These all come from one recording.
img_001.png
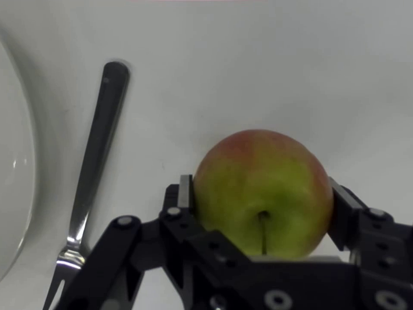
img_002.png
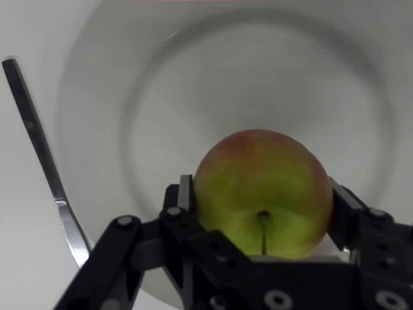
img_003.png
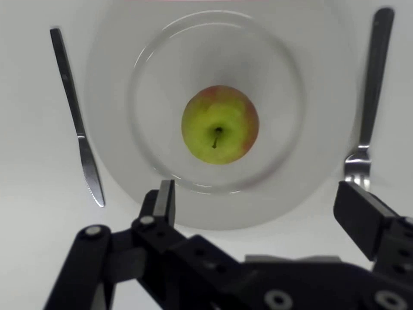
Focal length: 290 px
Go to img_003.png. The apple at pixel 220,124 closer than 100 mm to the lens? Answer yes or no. No.
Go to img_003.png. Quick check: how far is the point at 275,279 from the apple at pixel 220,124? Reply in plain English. A string stretched from the point at 275,279 to the apple at pixel 220,124 would measure 165 mm.
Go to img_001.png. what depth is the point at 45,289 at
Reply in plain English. From the lens, the point at 45,289 is about 209 mm away.
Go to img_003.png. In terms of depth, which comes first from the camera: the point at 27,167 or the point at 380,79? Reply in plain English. Between the point at 27,167 and the point at 380,79, the one that comes first in depth is the point at 380,79.
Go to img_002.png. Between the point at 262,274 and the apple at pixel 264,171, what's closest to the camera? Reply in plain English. From the camera's viewpoint, the closer of the point at 262,274 and the apple at pixel 264,171 is the point at 262,274.
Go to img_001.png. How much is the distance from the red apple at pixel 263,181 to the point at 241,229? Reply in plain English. The segment joining the red apple at pixel 263,181 and the point at 241,229 has a length of 25 mm.
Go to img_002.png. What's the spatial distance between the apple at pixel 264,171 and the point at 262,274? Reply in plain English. Between the apple at pixel 264,171 and the point at 262,274, the distance is 58 mm.
